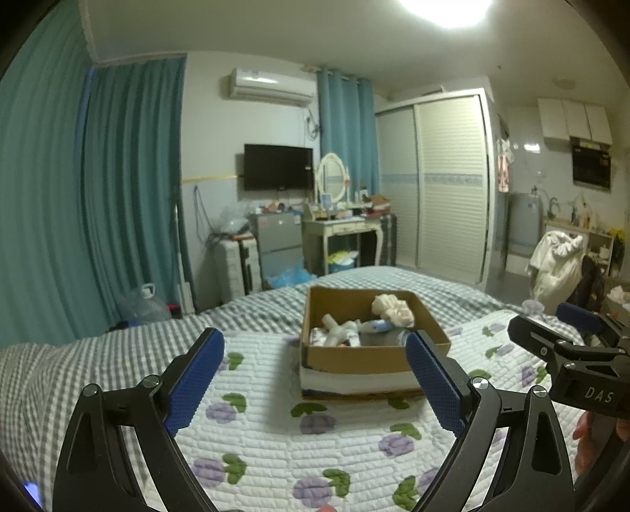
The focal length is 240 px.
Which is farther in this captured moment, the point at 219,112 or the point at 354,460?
the point at 219,112

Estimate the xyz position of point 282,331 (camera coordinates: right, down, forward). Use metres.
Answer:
(-0.061, 0.136, 0.482)

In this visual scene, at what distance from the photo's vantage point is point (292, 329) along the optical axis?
489 millimetres

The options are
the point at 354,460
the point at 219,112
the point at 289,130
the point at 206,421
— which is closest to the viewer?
the point at 354,460

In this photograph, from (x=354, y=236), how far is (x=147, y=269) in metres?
2.17

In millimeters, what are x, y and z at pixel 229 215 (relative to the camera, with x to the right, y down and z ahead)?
(-675, -404, 1869)

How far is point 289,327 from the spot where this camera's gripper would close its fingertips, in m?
0.38

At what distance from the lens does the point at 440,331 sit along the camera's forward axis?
336mm

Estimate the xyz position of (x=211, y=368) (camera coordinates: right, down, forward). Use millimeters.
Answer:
(-48, 49, 101)

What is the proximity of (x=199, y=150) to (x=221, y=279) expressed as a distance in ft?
3.73

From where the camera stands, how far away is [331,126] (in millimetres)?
2365

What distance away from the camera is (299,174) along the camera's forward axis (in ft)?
7.41

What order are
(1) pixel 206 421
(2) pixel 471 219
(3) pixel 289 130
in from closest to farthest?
1. (1) pixel 206 421
2. (2) pixel 471 219
3. (3) pixel 289 130

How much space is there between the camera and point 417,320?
426 millimetres

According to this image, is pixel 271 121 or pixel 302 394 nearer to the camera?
pixel 302 394

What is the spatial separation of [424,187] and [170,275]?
8.736ft

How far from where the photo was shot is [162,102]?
4.708 feet

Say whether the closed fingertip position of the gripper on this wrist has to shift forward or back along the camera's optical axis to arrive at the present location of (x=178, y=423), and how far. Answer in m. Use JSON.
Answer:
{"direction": "back", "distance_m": 0.065}

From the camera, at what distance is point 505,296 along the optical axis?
189.0cm

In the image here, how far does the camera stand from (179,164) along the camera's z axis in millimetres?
1695

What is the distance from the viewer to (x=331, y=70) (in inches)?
85.83

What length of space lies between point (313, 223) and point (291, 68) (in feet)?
5.83

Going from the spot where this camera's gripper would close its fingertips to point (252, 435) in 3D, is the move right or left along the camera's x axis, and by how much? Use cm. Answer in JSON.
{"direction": "left", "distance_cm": 8.1}

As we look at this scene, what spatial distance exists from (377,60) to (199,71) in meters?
1.86

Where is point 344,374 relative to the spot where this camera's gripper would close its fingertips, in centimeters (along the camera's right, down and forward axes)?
(4.3, 11.1, 16.9)

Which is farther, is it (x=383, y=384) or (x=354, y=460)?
(x=383, y=384)

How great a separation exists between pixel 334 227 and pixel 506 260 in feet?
8.13
